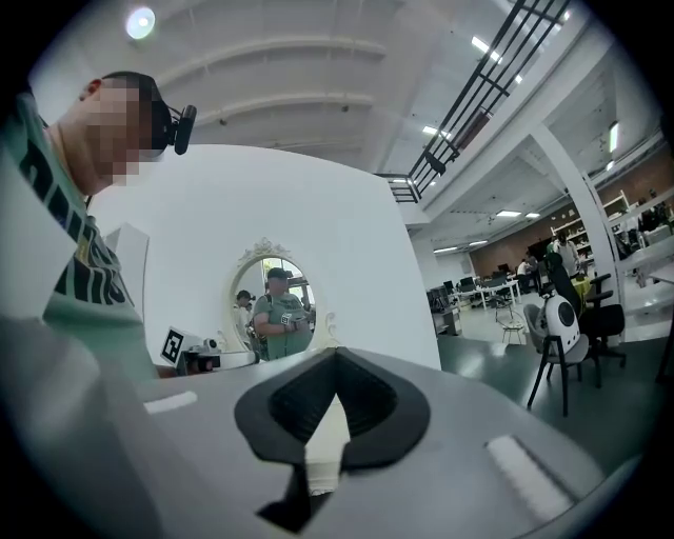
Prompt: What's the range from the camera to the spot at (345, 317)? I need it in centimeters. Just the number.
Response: 76.5

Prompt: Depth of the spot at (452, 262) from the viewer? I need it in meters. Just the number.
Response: 4.876

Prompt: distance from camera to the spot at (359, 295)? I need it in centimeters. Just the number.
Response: 80.7

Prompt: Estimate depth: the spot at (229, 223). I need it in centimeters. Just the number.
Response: 79.4

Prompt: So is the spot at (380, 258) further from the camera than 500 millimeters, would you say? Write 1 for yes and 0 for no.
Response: 1

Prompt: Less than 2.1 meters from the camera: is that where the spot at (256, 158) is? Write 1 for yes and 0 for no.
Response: 1

